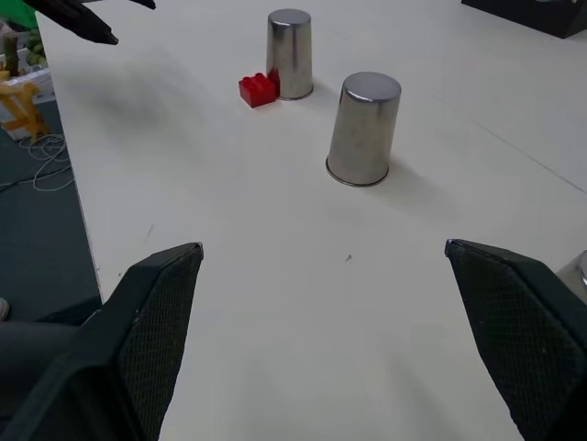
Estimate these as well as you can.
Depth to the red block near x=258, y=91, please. 38.6 centimetres
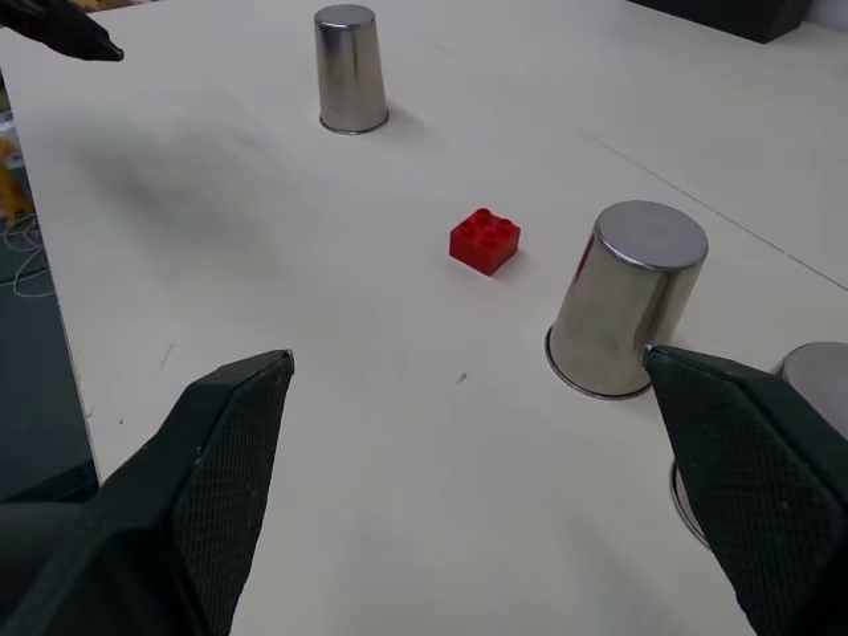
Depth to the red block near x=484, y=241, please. 29.9 centimetres
